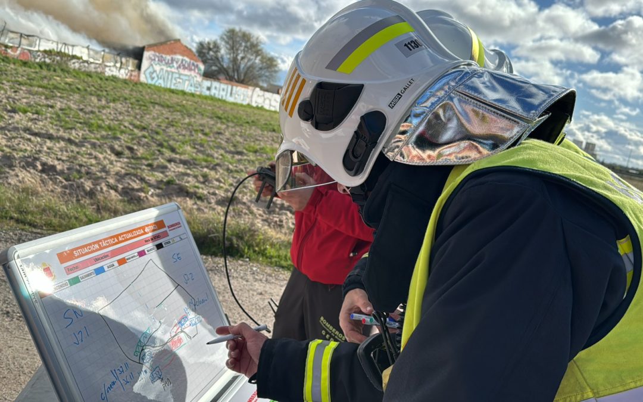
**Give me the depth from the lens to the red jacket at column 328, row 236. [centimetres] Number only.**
307.3

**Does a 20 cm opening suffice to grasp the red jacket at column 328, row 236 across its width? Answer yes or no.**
No.

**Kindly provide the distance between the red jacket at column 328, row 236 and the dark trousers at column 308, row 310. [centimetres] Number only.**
36.4

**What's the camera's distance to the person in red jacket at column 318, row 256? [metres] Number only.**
3.072

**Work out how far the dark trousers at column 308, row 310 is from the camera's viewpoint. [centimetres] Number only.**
317.8

